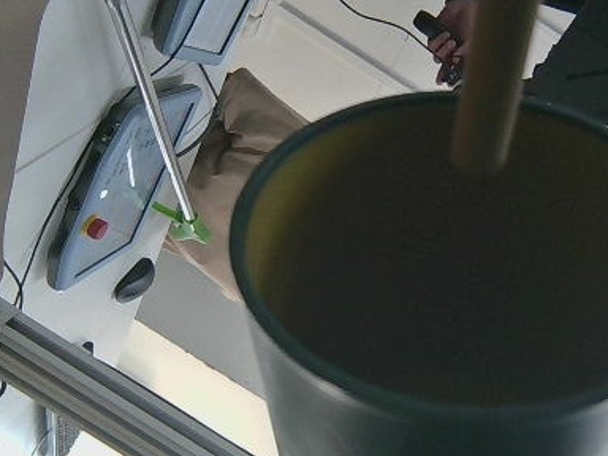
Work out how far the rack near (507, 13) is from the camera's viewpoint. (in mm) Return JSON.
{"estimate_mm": 113}
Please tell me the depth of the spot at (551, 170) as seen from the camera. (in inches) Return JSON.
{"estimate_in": 5.7}
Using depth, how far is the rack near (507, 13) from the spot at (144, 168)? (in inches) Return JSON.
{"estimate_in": 39.3}
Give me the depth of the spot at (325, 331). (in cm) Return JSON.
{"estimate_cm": 16.3}
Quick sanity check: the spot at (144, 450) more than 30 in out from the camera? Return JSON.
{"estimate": false}
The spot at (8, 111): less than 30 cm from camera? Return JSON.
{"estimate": false}
